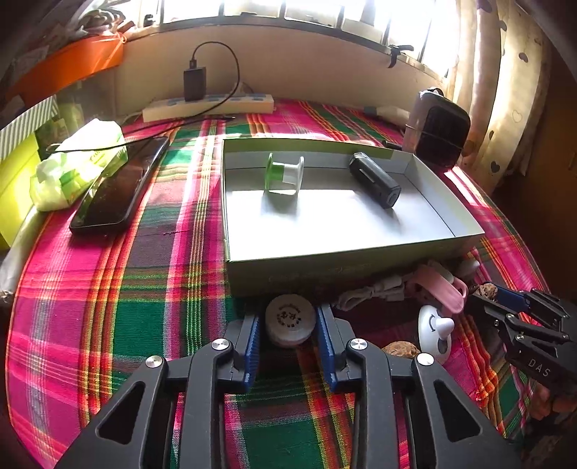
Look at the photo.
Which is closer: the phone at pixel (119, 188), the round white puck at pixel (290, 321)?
the round white puck

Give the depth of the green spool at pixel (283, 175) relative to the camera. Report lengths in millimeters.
184 mm

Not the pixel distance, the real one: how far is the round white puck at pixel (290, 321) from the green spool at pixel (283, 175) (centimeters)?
12.3 cm

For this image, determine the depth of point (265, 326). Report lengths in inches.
4.4 in

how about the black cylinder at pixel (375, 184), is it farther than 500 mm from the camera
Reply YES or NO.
NO

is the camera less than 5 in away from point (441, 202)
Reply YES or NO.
NO

